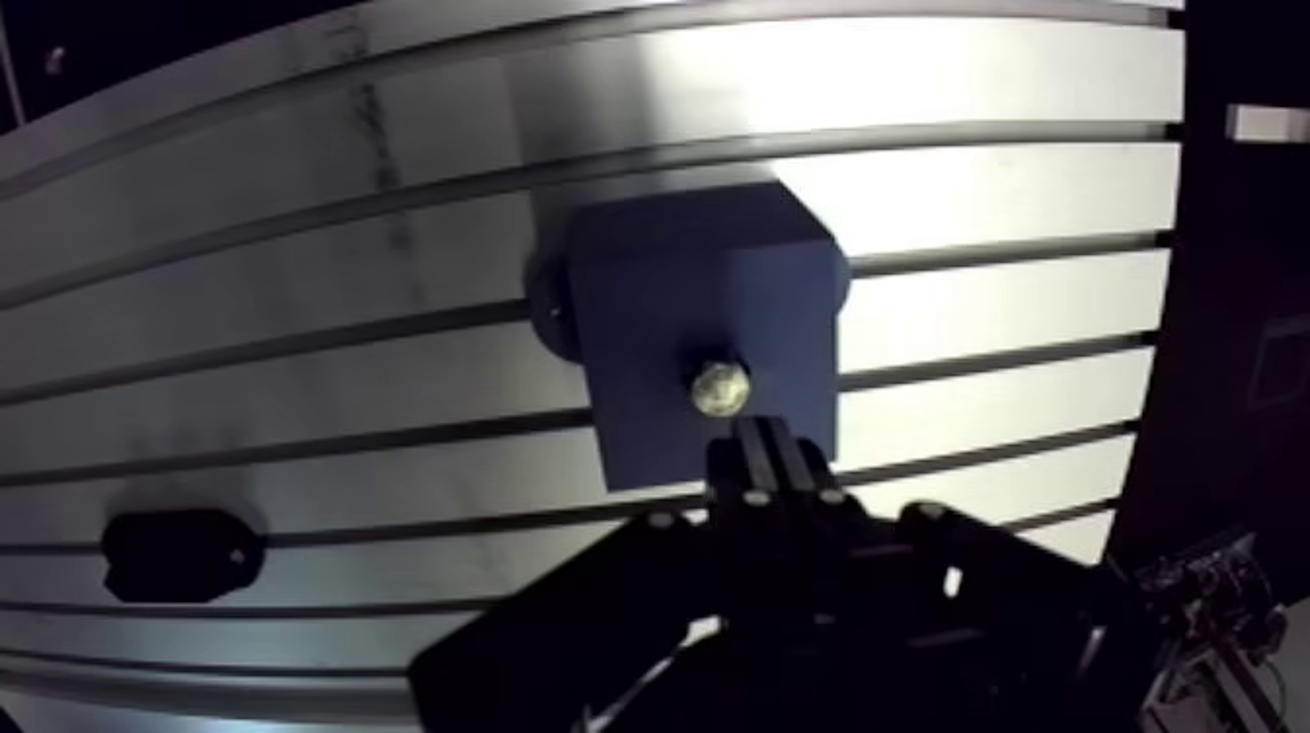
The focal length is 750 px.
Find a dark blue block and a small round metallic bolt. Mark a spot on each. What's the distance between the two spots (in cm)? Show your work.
Dark blue block: at (706, 268), depth ≈ 20.2 cm
Small round metallic bolt: at (720, 385), depth ≈ 20.8 cm
Offset in the image plane ≈ 3.2 cm
Depth offset = 20.8 − 20.2 = 0.6 cm
Distance = √(offset in the image plane² + depth offset²) = √(3.2² + 0.6²) = 3.3 cm
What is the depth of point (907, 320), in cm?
28.7
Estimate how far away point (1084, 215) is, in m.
0.265
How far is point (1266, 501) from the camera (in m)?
1.654
